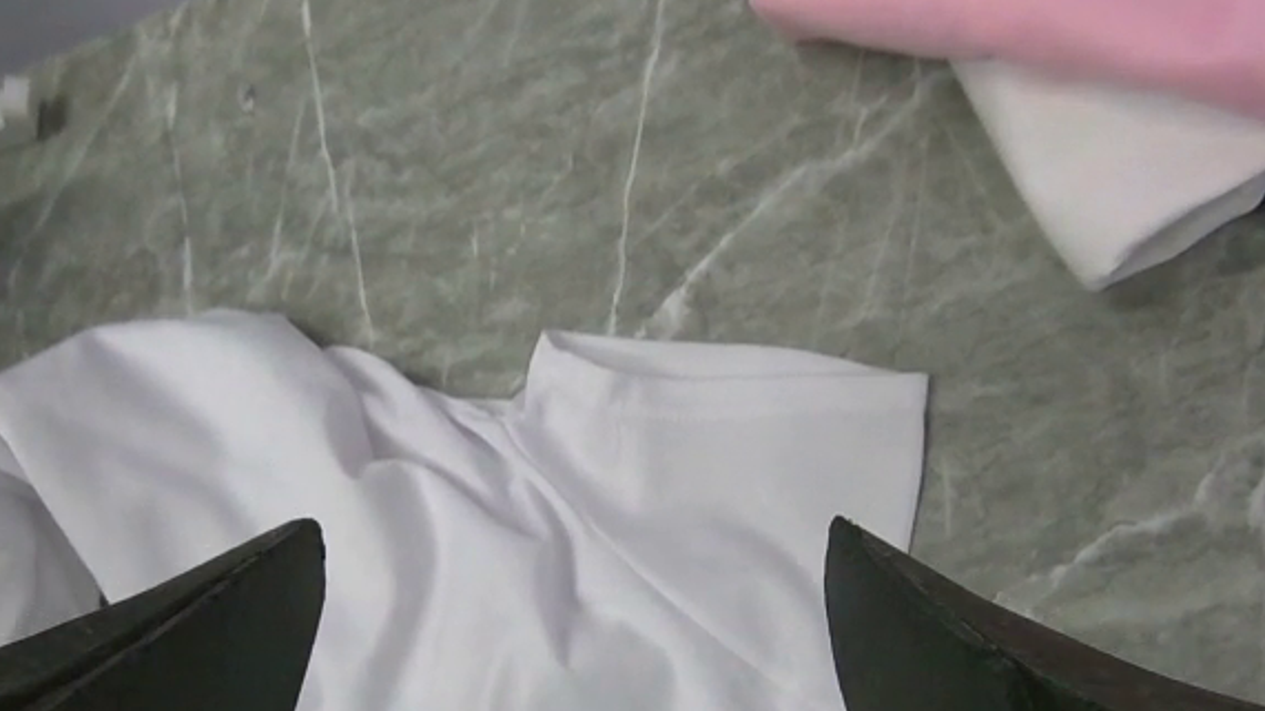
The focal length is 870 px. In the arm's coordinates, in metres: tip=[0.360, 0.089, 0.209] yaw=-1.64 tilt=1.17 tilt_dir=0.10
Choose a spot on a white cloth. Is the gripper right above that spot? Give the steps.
White cloth: pixel (1126, 176)
Spot straight below the gripper: (787, 616)
Error right in the image ≈ 0.122 m
Error up in the image ≈ 0.129 m
Image right, in the arm's axes = (cos(yaw), sin(yaw)) = (cos(-1.64), sin(-1.64)) = (-0.069, -0.998)
Image up, in the arm's axes = (-sin(yaw), cos(yaw)) = (0.998, -0.069)
Move = error right * image right + error up * image up = 0.122 * (-0.069, -0.998) + 0.129 * (0.998, -0.069) = (0.120, -0.131) m
New position = tip + move = (0.360, 0.089) + (0.120, -0.131) = (0.480, -0.042) m
Distance to move = sqrt(0.120^2 + (-0.131)^2) = 0.178 m
Lined up (within 0.02 m)? 0.178 >= 0.02, so no
